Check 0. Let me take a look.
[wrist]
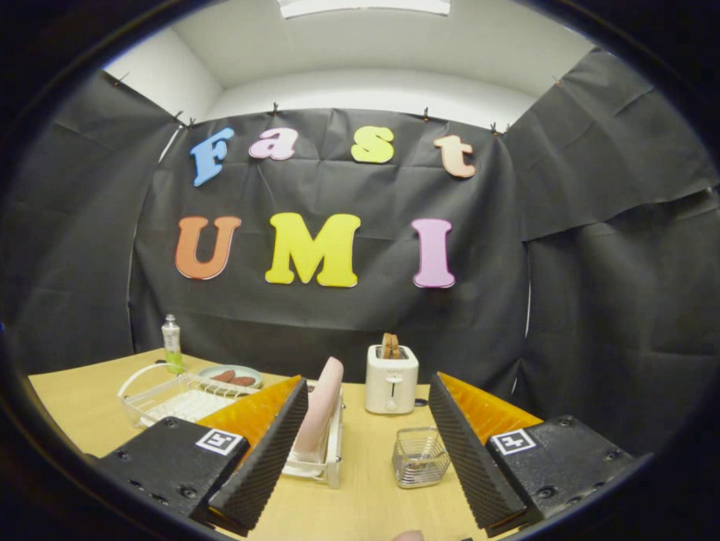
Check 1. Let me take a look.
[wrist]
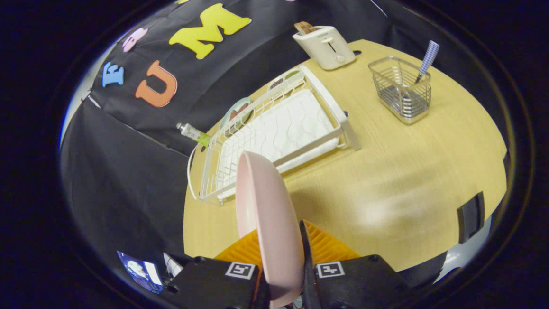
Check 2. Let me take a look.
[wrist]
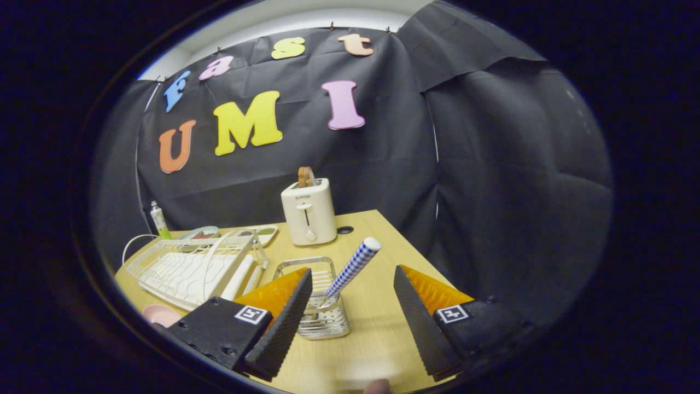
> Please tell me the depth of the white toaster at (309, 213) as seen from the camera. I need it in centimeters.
40.1
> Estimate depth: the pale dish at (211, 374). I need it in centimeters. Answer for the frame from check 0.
62.7
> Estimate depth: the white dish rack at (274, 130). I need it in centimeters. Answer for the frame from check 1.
40.3
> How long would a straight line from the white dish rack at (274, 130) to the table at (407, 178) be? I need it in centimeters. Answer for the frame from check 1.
33.1
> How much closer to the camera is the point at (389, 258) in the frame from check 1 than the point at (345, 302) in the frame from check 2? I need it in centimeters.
12.0
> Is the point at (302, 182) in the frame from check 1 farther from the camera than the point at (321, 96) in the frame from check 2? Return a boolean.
False
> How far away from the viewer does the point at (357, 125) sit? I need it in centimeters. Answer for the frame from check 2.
71.2
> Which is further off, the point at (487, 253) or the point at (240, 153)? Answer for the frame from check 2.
point at (240, 153)
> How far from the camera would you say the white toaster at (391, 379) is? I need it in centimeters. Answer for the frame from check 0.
51.2
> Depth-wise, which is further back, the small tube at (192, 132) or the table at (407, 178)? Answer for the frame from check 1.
small tube
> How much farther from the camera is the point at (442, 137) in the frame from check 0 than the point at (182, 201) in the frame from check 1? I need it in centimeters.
27.1
